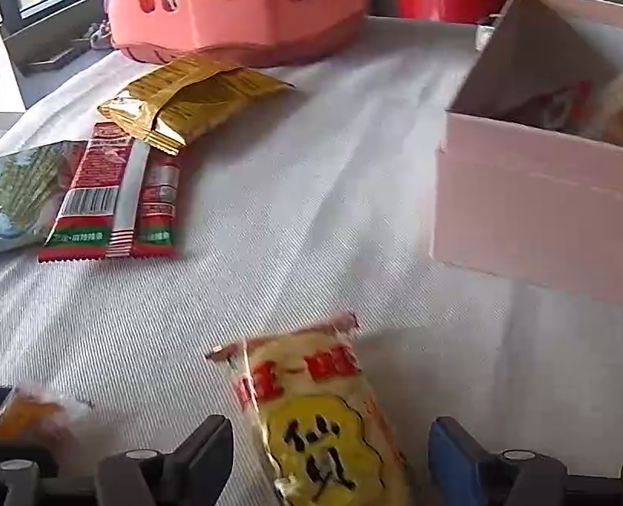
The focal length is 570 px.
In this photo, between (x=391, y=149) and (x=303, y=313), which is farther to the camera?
(x=391, y=149)

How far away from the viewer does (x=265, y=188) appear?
284 mm

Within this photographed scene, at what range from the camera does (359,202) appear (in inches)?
10.52

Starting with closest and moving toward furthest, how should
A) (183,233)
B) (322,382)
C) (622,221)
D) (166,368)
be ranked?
(322,382)
(622,221)
(166,368)
(183,233)

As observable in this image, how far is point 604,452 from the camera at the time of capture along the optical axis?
0.509ft

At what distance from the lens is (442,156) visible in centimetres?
20.1

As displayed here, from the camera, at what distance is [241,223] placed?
263mm

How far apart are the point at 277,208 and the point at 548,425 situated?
157 mm

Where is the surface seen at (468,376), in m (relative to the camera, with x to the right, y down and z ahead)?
(0.053, 0.041, 0.185)

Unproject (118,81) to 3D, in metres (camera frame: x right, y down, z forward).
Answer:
(-0.152, -0.136, 0.418)

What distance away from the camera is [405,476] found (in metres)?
0.132

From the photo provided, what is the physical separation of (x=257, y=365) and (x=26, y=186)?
20.4 cm

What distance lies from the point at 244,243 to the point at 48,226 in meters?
0.101

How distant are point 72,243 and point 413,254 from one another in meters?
0.153

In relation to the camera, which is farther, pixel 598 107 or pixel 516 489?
pixel 598 107

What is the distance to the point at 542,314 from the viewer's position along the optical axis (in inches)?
7.98

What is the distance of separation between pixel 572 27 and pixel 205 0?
0.789 feet

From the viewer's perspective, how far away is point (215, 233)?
26.0cm

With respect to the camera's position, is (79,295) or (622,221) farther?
(79,295)

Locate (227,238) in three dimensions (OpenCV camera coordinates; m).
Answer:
(-0.038, -0.007, 0.256)

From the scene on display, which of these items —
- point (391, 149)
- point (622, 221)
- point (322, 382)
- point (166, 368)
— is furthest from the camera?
point (391, 149)

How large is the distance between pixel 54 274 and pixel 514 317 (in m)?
0.204

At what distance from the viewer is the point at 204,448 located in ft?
0.374
